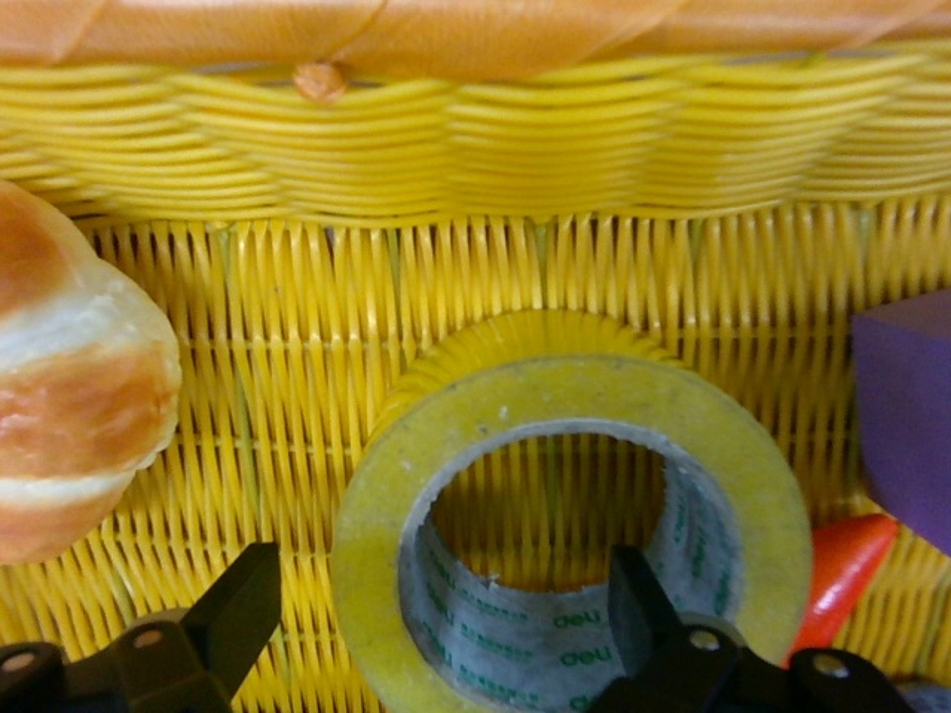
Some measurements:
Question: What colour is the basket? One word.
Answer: Yellow

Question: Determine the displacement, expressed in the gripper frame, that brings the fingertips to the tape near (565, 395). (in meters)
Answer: Looks like 0.028 m right, 0.059 m up and 0.042 m back.

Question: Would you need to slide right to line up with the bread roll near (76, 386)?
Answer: no

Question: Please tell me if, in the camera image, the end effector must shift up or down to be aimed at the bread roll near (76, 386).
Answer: Shift up.

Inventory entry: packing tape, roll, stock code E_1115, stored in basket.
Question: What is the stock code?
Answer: E_1115

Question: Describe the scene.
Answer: A yellow woven basket holds a large roll of tape, with a bread roll at the left edge and a purple object at the right. A shiny red pointed object is partly hidden behind the tape. Two black gripper fingers reach in from the bottom.

